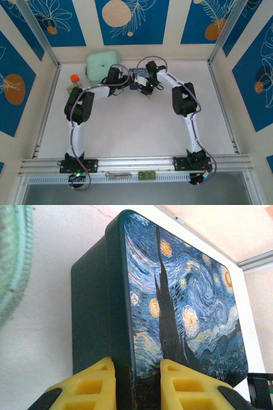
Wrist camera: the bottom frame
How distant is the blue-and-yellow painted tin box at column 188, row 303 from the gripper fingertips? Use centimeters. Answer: 6 centimeters
